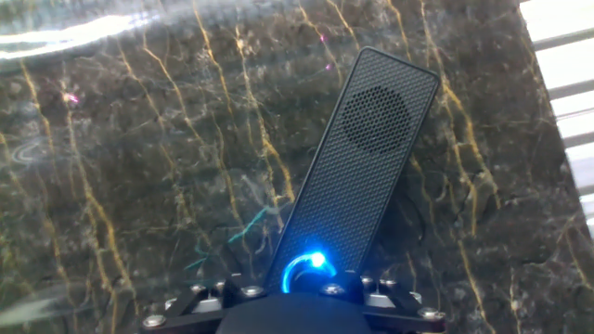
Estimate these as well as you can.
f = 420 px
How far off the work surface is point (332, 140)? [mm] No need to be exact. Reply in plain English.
Its height is 58 mm.
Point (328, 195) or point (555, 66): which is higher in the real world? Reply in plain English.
It's point (328, 195).
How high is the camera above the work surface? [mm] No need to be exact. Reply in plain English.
It's 329 mm up.
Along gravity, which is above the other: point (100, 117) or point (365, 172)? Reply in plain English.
Point (365, 172) is higher.
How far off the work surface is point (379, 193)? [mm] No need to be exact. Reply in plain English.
Its height is 56 mm.
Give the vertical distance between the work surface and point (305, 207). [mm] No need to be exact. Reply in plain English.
It's 57 mm up.
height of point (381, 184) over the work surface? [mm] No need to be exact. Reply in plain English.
Its height is 56 mm.
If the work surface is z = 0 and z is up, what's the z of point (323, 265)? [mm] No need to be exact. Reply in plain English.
Its height is 62 mm.
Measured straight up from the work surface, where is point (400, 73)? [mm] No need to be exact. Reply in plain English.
Its height is 57 mm.
